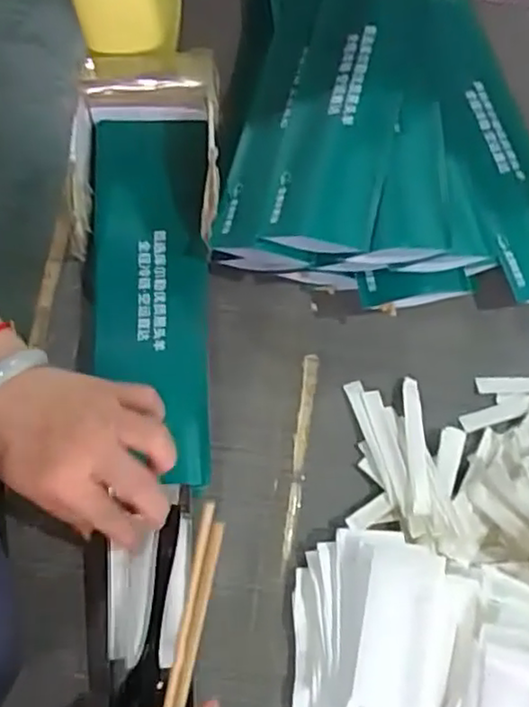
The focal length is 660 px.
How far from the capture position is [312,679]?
416 millimetres

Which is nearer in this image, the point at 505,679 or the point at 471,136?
the point at 505,679

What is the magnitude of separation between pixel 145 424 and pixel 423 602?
0.198 m

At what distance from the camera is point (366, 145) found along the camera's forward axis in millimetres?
456

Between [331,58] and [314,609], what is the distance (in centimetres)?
39.0

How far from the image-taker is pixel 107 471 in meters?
0.377

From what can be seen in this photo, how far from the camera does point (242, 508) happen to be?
1.500 feet

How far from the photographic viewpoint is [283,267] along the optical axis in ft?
1.568

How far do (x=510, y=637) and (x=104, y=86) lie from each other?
444 millimetres

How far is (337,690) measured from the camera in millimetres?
405

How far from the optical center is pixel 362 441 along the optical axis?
0.469 m

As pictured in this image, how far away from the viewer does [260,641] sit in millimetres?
435

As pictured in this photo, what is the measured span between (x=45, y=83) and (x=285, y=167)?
3.316ft

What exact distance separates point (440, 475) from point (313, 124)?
264mm

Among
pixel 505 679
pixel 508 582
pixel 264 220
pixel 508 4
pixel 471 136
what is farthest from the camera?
pixel 508 4

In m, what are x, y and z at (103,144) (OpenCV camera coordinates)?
(-0.124, -0.160, 0.512)

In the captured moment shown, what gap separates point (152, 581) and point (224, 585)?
0.048m

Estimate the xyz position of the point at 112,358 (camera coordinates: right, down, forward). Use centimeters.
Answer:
(-10.6, 0.4, 46.2)

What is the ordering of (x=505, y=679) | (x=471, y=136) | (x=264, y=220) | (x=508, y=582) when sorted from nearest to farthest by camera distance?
(x=505, y=679), (x=508, y=582), (x=264, y=220), (x=471, y=136)

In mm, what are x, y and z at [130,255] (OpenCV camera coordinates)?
(-98, -72, 484)

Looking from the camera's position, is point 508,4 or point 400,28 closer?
point 400,28

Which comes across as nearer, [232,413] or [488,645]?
[488,645]

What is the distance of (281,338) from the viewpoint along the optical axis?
49.2 cm
